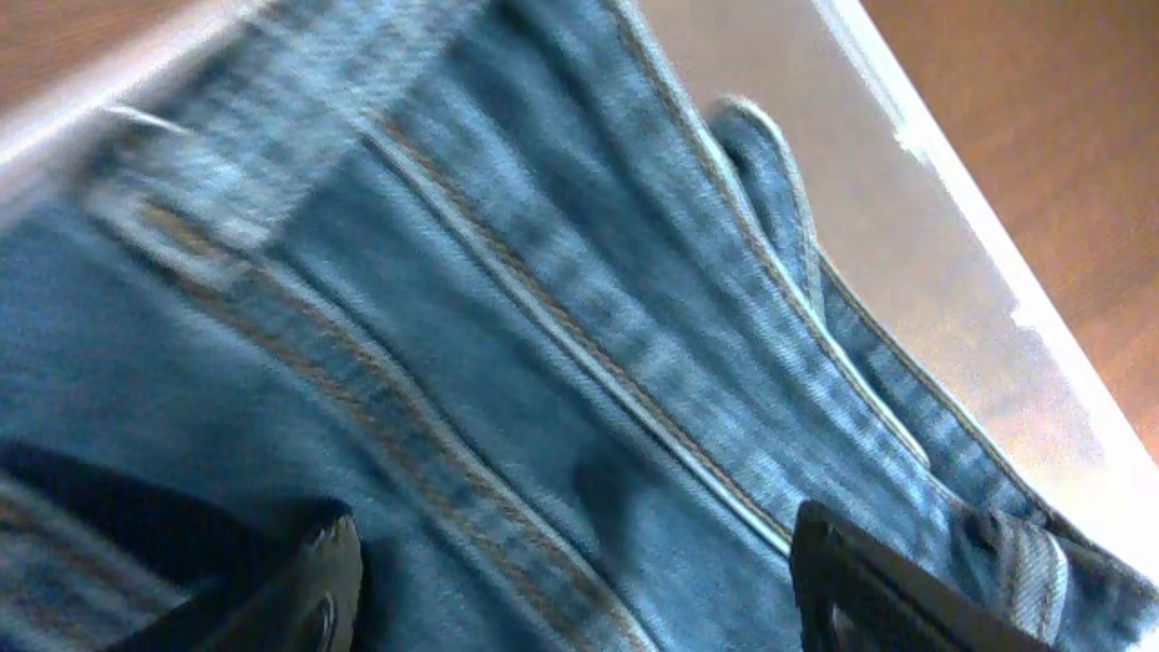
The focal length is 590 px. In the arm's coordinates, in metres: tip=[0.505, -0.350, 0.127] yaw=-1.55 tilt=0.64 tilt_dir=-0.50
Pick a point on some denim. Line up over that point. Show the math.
Denim: pixel (444, 296)
Spot straight below the gripper: (462, 452)
Gap right in the picture ~ -0.007 m
Gap up in the picture ~ 0.054 m
Picture right, in the arm's axes = (cos(yaw), sin(yaw)) = (cos(-1.55), sin(-1.55)) = (0.021, -1.000)
Picture up, in the arm's axes = (-sin(yaw), cos(yaw)) = (1.000, 0.021)
Move = gap right * picture right + gap up * picture up = -0.007 * (0.021, -1.000) + 0.054 * (1.000, 0.021) = (0.054, 0.008) m
New position = tip + move = (0.505, -0.350) + (0.054, 0.008) = (0.559, -0.342) m
Length of the move = sqrt(0.054**2 + 0.008**2) = 0.055 m
Lined up already (within 0.02 m)? 0.055 >= 0.02, so no
